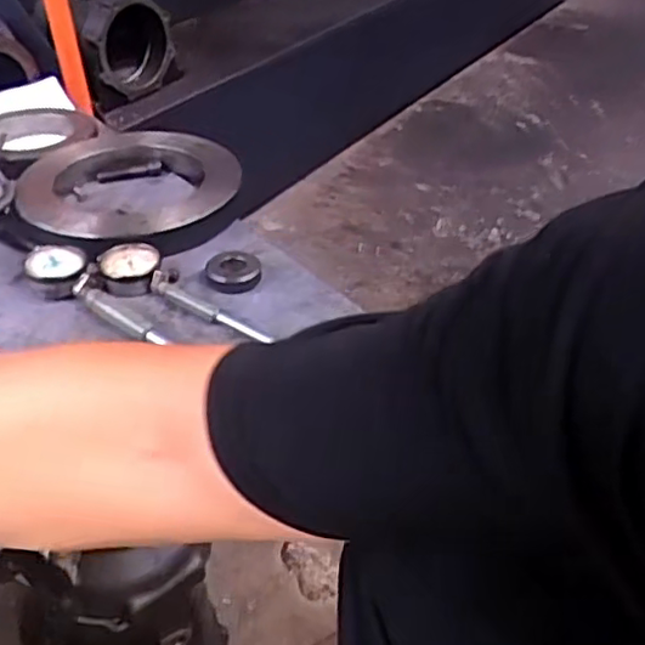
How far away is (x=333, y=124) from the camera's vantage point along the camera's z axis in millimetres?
1975

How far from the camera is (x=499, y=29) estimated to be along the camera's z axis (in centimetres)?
237.2

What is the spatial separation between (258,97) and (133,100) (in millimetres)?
432

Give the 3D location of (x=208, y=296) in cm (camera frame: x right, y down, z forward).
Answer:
(-10.4, -2.3, 68.4)

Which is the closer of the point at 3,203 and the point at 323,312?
the point at 323,312

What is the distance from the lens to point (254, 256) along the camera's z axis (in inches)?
28.66

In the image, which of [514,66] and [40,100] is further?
[514,66]

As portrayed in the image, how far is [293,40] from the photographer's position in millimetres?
1635

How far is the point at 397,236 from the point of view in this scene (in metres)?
1.62

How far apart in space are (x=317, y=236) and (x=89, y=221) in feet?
3.10

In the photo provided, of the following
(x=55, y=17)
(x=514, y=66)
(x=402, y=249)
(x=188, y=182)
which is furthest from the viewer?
(x=514, y=66)

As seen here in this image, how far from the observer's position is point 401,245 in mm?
1569

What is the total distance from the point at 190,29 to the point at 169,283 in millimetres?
1118

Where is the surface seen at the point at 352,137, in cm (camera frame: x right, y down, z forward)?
(8.3, -50.2, 203.8)

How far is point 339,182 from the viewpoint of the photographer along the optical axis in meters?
1.84

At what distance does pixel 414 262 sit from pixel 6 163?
854 millimetres

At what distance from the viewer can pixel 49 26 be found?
124.7 centimetres

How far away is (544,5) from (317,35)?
1.29 metres

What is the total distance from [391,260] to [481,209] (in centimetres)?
27.5

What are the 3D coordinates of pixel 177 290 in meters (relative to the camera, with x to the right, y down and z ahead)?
(-0.131, -0.029, 0.681)

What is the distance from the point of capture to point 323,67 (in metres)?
1.76

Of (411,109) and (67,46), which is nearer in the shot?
(67,46)

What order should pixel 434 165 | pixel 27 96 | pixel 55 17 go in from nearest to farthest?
pixel 27 96 → pixel 55 17 → pixel 434 165
